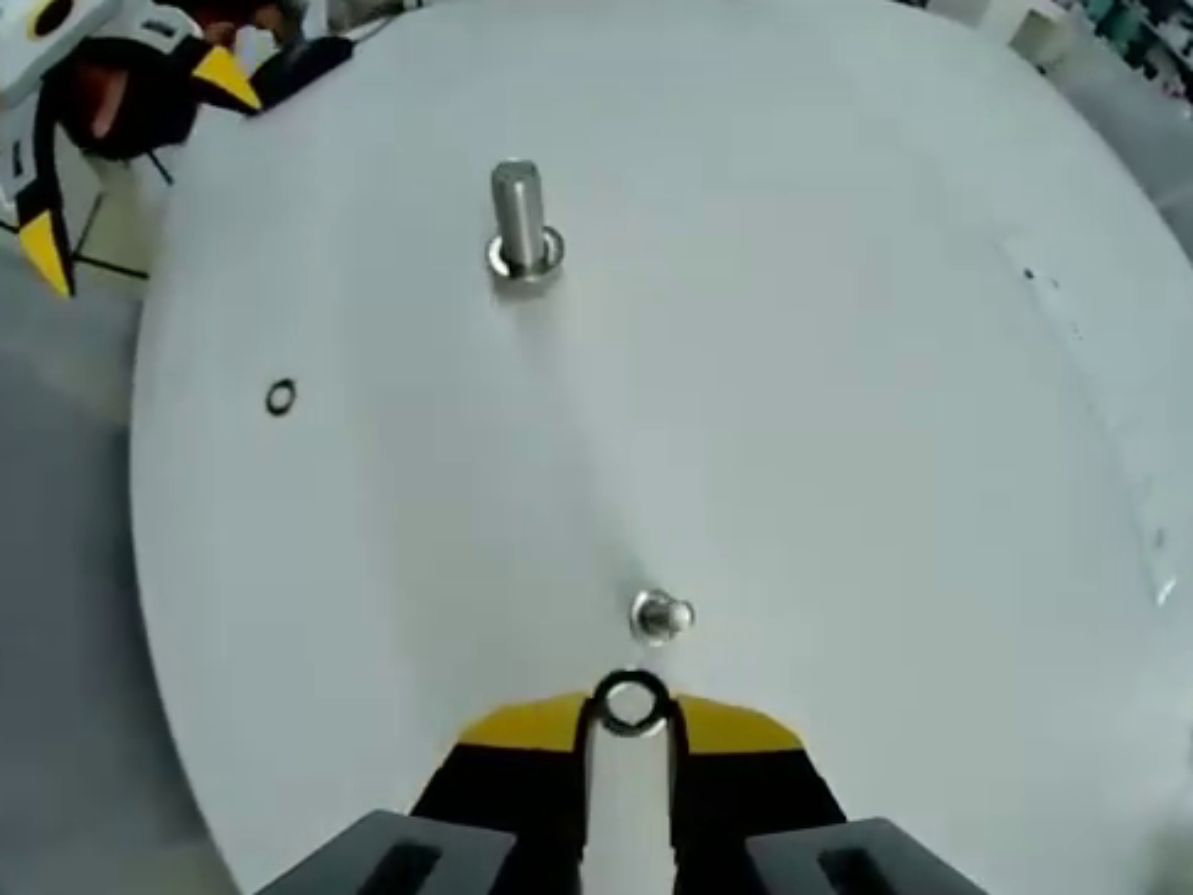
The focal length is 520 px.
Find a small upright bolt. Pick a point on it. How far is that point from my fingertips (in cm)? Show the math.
Where the fingertips would meet: at (623, 713), depth ~ 12.5 cm
Small upright bolt: at (657, 611), depth ~ 19.3 cm
Ahead = object depth - fingertip depth = 19.3 - 12.5 = 6.8 cm
Right of the fingertips ~ 1.5 cm
Down from the fingertips ~ -1.0 cm
Distance = sqrt(ahead**2 + right**2 + down**2) = sqrt(6.8**2 + 1.5**2 + (-1.0)**2) = 7.0 cm
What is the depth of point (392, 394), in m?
0.215
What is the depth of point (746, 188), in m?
0.260
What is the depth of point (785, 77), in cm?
30.6
